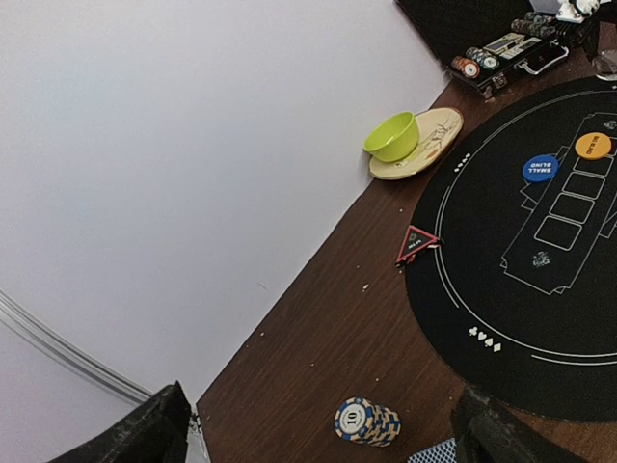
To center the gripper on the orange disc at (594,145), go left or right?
Confirmed: right.

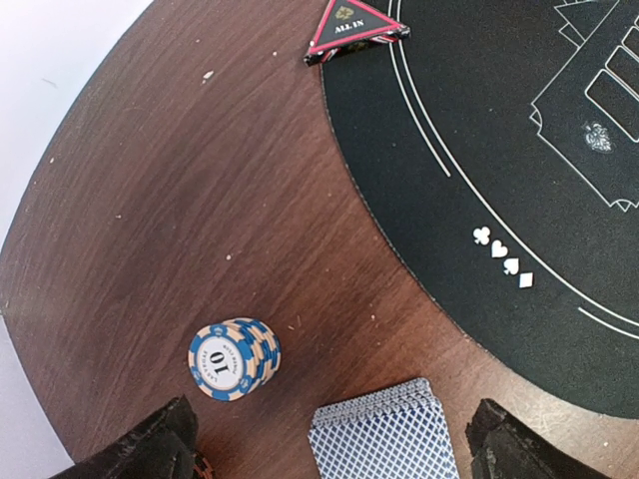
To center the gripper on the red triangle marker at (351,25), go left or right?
Confirmed: right.

